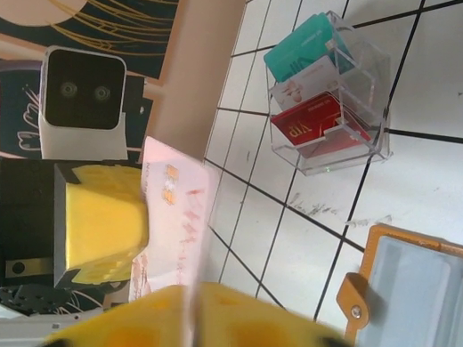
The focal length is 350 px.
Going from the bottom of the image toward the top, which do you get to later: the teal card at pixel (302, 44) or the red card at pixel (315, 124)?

the teal card

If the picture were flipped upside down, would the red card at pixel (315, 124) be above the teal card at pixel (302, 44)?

yes

